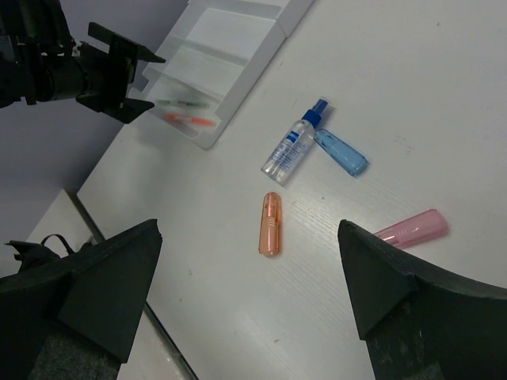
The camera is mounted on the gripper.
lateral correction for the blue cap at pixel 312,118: Right
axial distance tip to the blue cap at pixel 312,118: 257 mm
